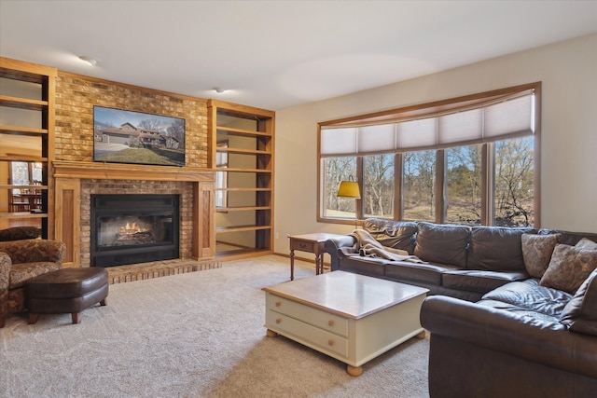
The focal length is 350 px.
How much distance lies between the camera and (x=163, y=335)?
3.04 metres

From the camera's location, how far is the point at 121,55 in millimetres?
4152

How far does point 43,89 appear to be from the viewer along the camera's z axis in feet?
15.4

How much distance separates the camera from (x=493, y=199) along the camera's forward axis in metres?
4.24

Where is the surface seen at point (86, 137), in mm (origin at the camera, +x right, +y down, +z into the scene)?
(-3008, -873, 4980)

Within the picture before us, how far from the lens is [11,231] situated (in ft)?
12.7

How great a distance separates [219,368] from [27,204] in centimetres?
453

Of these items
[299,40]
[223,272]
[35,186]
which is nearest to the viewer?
[299,40]

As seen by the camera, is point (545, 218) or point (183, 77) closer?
point (545, 218)

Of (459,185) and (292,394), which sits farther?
(459,185)

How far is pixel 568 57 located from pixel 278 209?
4888 millimetres

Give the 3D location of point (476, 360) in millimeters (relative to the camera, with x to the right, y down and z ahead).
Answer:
(937, 851, 1853)

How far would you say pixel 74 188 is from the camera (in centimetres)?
470

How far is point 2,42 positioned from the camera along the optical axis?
12.4 ft

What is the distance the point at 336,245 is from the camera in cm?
440

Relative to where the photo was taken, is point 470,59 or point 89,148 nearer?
point 470,59

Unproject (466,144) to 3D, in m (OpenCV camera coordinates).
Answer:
(2.10, -0.69, 4.39)

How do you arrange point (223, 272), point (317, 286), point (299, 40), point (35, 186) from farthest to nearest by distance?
point (223, 272) > point (35, 186) > point (299, 40) > point (317, 286)

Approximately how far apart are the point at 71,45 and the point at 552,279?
5244mm

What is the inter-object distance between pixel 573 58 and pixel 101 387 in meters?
4.98

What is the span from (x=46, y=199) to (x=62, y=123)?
104 cm

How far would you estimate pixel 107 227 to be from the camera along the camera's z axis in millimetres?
5340

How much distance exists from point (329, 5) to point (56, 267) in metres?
3.73
